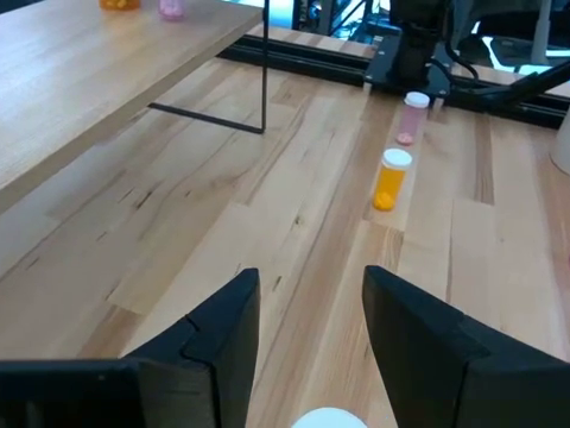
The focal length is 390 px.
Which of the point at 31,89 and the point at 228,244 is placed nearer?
the point at 31,89

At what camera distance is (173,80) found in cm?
27.7

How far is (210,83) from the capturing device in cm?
58.8

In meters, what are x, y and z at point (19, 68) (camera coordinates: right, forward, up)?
(-0.186, 0.262, 0.102)

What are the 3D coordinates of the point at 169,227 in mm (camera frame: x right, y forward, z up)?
(-111, 364, -13)

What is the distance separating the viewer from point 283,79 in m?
0.616

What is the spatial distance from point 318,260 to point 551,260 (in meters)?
0.226

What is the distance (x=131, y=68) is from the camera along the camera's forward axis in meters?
0.273

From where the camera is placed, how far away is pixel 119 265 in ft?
1.076

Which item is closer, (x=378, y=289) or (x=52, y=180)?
(x=378, y=289)

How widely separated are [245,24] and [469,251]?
0.305 meters

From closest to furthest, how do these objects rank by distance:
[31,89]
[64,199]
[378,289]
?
[378,289]
[31,89]
[64,199]

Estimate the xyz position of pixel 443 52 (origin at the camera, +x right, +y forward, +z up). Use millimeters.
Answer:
(252, 616, 256)

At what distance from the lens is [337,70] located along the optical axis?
0.611 meters

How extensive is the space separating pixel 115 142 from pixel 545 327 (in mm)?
477

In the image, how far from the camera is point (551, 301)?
0.335 metres

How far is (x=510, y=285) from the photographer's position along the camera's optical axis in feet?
1.132

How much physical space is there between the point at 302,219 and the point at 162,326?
0.168 metres

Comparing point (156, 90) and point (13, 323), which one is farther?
point (13, 323)

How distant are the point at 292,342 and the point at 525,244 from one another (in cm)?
26.1

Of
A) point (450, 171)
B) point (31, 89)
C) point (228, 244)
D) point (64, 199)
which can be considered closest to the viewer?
point (31, 89)

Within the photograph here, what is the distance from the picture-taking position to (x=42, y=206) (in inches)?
14.67

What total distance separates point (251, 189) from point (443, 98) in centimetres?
33.8
